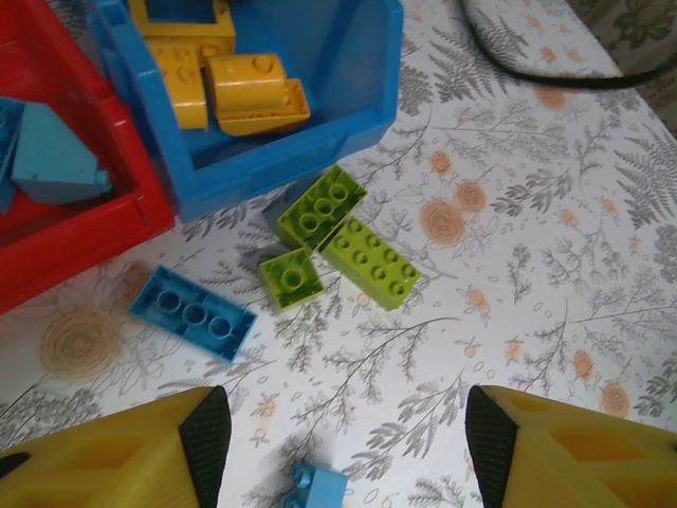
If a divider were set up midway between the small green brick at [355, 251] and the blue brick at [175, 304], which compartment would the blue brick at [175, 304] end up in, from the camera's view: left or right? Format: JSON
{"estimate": "left"}
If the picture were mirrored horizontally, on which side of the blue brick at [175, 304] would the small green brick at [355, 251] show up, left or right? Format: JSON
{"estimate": "left"}
